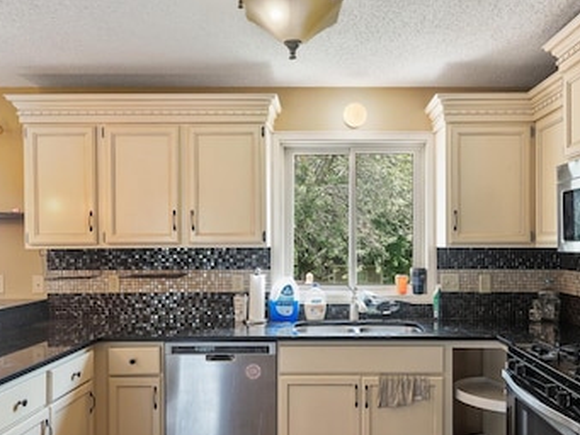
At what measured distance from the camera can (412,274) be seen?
3541mm

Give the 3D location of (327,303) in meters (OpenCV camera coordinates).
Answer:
(0.25, 0.55, 3.58)

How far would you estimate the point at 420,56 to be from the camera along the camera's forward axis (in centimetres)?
306

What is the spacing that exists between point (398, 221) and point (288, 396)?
1.40 m

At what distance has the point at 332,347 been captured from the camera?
296cm

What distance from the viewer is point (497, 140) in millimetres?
3195

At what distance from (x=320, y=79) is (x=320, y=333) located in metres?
1.57

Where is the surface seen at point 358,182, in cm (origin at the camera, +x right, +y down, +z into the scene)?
(47, -23, 377)

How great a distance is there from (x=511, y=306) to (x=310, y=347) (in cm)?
135

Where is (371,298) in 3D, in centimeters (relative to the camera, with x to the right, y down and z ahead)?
(52, 51, 349)

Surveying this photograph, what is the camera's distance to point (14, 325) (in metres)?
3.51

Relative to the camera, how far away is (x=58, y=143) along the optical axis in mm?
3597

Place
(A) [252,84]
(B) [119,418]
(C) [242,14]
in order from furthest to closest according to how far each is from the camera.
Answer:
(A) [252,84], (B) [119,418], (C) [242,14]

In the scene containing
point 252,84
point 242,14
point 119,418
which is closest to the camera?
point 242,14

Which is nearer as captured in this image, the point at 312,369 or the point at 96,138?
the point at 312,369

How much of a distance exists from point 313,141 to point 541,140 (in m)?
1.45

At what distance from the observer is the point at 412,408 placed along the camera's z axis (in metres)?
2.87

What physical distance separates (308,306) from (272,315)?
0.76 feet

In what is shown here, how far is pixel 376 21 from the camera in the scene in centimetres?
262

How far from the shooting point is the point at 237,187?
3.43 metres

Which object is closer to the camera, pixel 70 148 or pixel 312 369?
pixel 312 369

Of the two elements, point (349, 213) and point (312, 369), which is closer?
point (312, 369)

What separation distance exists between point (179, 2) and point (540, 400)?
221 centimetres
